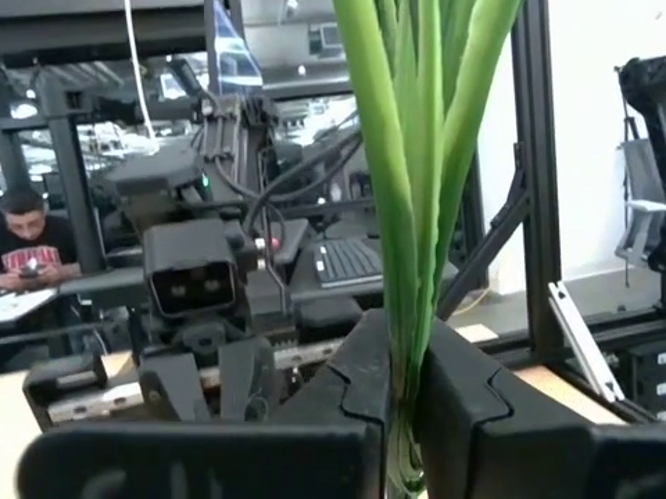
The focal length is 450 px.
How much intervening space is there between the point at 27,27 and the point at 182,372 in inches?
124.68

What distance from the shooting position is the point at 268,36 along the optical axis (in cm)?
345.8

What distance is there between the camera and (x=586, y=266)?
10.064 feet

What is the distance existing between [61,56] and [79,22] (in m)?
0.23

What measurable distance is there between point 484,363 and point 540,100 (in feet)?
1.79

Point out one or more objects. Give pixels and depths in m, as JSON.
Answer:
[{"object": "bundled green stems", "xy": [405, 363], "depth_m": 0.084}]

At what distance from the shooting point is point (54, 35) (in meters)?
2.59

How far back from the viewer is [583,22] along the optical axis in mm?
2817

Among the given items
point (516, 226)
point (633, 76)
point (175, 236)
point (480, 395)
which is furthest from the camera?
point (633, 76)

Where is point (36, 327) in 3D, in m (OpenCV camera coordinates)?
(-1.051, 0.279, 1.598)

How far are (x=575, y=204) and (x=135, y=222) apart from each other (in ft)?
10.63

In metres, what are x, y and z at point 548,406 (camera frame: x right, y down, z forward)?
(0.029, 0.021, 0.060)

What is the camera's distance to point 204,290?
0.839 feet

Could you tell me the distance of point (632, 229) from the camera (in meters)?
2.91

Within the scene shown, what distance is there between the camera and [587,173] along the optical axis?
296.1cm

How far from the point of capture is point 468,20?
75 millimetres

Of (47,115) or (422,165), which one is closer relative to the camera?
(422,165)

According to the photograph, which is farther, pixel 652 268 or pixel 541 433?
pixel 652 268
